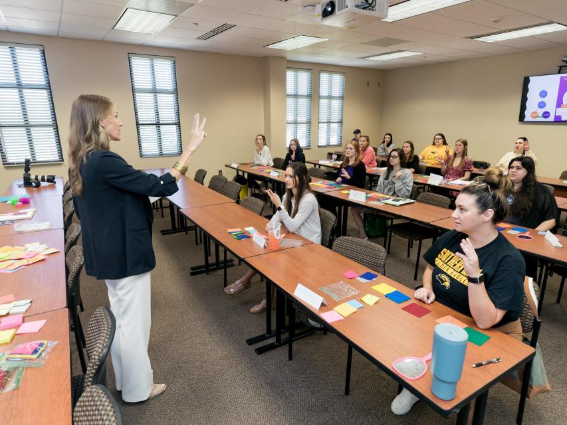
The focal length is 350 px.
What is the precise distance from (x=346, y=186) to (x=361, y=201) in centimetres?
97

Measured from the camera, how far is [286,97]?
331 inches

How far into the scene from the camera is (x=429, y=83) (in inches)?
358

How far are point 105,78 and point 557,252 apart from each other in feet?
23.9

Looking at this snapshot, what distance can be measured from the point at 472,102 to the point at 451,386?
8.69 m

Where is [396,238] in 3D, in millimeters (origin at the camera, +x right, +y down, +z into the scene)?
(1709, 386, 5195)

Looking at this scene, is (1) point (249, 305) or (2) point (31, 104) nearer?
(1) point (249, 305)

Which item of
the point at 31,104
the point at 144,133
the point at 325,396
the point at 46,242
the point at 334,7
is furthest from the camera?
the point at 144,133

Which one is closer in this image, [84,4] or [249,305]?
[249,305]

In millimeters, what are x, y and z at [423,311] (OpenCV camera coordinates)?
(719, 505, 1759)

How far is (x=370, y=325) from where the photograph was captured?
166cm

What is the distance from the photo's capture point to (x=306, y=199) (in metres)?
3.02

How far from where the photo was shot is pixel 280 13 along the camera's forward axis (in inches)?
179

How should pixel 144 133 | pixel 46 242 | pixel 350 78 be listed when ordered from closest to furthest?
pixel 46 242, pixel 144 133, pixel 350 78

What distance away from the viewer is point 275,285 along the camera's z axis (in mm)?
2101

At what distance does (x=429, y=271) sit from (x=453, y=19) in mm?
4282

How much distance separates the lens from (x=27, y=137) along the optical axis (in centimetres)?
620

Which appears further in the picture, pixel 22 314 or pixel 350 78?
pixel 350 78

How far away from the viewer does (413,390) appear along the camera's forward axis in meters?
1.26

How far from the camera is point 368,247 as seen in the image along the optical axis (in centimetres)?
241

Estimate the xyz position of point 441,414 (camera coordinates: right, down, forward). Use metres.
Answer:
(0.53, 0.68, 1.15)

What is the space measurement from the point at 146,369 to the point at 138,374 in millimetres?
48

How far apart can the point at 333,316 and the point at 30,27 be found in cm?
632
